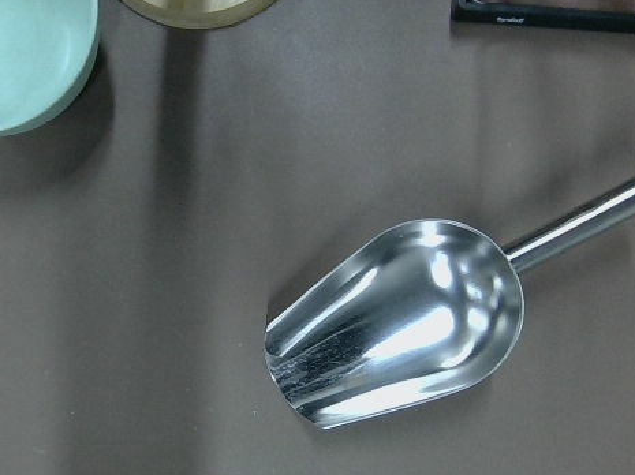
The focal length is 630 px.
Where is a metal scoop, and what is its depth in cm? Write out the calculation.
Pixel: (399, 322)
Edge pixels: (453, 222), (498, 366)
Span in pixels = √((498 - 453)² + (366 - 222)²) = 151 px
Actual span ≈ 8.3 cm
Depth = focal length × actual span / span in pixels = 630 × 8.3 / 151 = 34.6 cm
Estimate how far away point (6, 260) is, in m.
0.405
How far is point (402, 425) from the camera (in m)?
0.386
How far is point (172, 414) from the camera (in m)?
0.397
